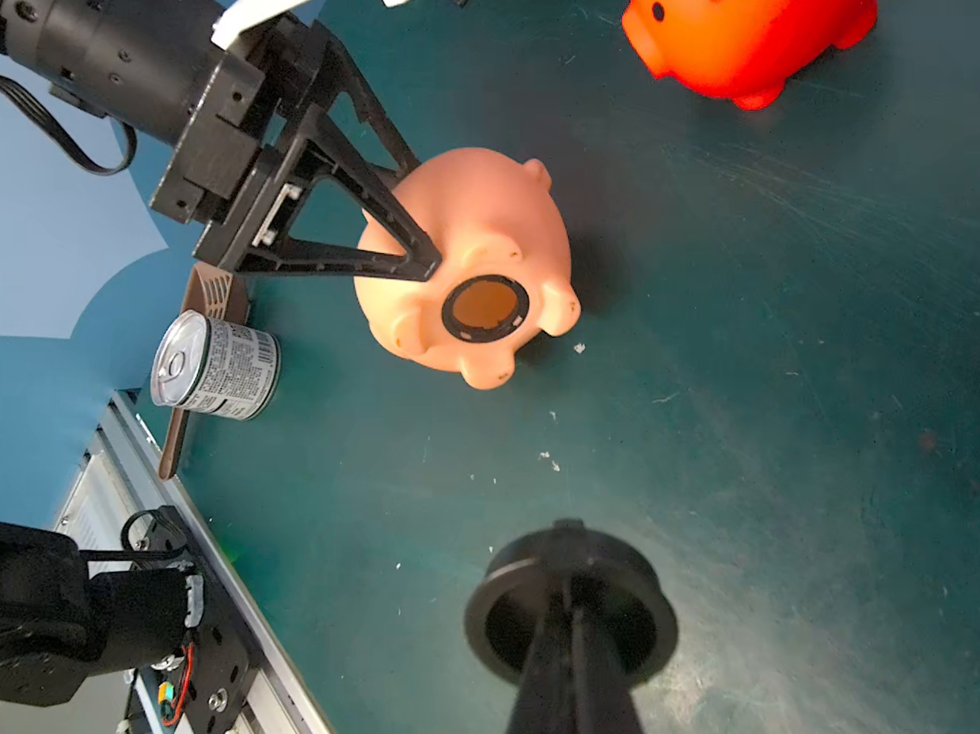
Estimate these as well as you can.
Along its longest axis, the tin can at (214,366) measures one hundred millimetres.
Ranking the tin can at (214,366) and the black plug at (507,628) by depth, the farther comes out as the tin can.
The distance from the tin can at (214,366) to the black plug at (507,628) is four hundred thirteen millimetres.
